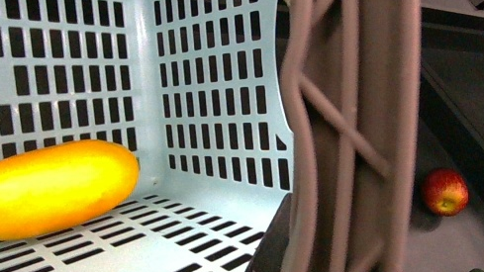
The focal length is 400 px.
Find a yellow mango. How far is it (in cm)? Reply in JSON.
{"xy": [37, 193], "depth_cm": 24.7}
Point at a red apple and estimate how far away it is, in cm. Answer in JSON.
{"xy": [443, 188], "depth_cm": 69.9}
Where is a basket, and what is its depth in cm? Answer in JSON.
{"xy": [114, 10], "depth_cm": 33.1}
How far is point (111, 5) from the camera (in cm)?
31.8
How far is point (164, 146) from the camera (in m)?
0.341
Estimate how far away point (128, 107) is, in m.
0.332
